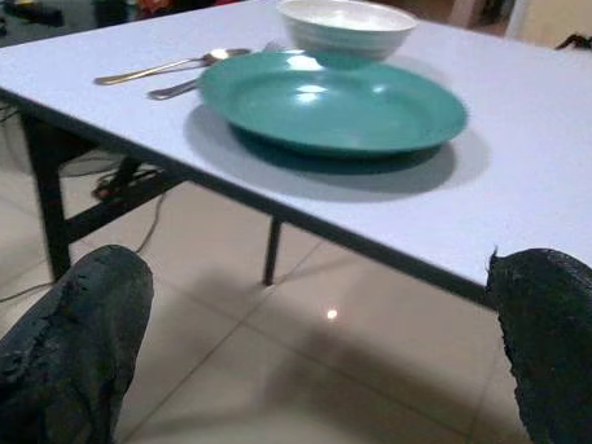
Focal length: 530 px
**Quick one: depth of the spot at 318,167? No need to be exact. Answer in a sentence.**
The spot at 318,167 lies at roughly 38 centimetres from the camera.

**Compute the norm of the vector from the spot at 441,246 to the spot at 143,61. No need to be exact. Answer in a sentence.**
Between the spot at 441,246 and the spot at 143,61, the distance is 38 centimetres.

**Say the depth of the spot at 143,61. No need to be exact. Answer in a sentence.**
From the viewpoint of this photo, the spot at 143,61 is 54 centimetres away.

**distance from the spot at 318,167 to the spot at 316,55? No need to be exact. Answer in a sentence.**
Taking depth into account, the spot at 318,167 and the spot at 316,55 are 18 centimetres apart.

**The spot at 258,324 or the spot at 104,254, which one's closer? Answer in a sentence.**
Of the spot at 104,254 and the spot at 258,324, the one in front from the camera's view is the spot at 104,254.

**Find the depth of the spot at 489,176. No need to be exact. Answer in a sentence.**
The range from the camera to the spot at 489,176 is 40 centimetres.

